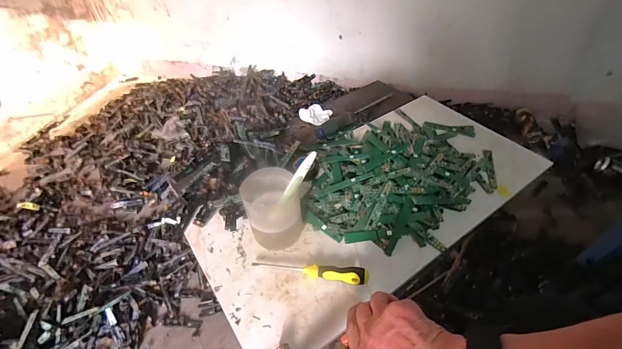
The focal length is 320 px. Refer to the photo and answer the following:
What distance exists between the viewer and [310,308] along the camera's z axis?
0.406 meters

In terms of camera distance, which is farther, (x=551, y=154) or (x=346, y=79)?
(x=346, y=79)

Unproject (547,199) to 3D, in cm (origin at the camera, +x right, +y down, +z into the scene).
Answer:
(71.7, 7.7, 97.9)

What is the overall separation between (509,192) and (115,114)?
1.472m

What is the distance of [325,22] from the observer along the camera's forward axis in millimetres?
1277

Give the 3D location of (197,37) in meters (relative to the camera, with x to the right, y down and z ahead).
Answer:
(-0.506, -0.614, 1.444)

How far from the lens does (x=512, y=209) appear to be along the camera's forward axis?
97.7cm

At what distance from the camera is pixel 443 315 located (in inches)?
28.95

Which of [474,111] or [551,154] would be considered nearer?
[551,154]

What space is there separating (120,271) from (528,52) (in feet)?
4.951

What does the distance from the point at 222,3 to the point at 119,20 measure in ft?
1.728

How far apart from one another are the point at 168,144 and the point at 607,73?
157.3 centimetres

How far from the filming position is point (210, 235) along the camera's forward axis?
19.12 inches

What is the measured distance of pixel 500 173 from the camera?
568 millimetres

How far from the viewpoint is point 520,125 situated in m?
1.174

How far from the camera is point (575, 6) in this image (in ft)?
3.288

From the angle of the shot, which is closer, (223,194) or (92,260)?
(223,194)

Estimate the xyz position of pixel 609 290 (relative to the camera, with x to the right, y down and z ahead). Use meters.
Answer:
(0.534, 0.208, 0.577)

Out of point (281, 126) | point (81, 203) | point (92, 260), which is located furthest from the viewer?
point (81, 203)

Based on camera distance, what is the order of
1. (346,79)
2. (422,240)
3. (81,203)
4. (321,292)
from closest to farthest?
(321,292)
(422,240)
(81,203)
(346,79)

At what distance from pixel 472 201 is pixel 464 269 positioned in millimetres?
363

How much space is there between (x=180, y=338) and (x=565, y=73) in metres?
1.482

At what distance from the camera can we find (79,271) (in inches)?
35.13
